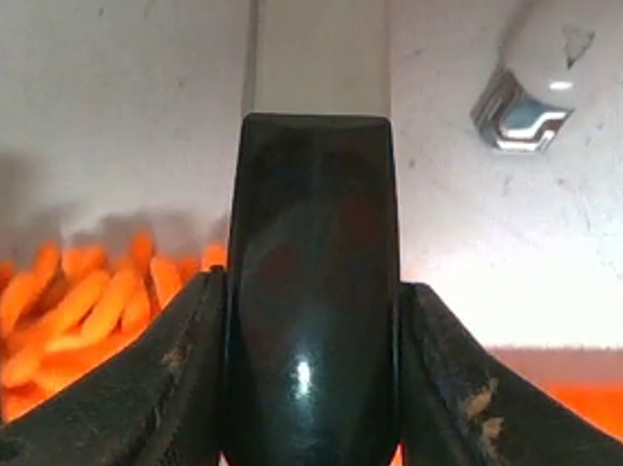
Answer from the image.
Checking: how far is point (191, 217) from point (509, 166)?
[a] 17.2cm
[b] 4.9cm
[c] 9.1cm
[c] 9.1cm
Please compute the straight-line distance between point (65, 281) and point (597, 286).
[a] 15.0cm
[b] 10.7cm
[c] 21.0cm
[a] 15.0cm
Work out how far point (65, 281) is from the camera's viewpoint.
[a] 11.6cm
[b] 24.4cm
[b] 24.4cm
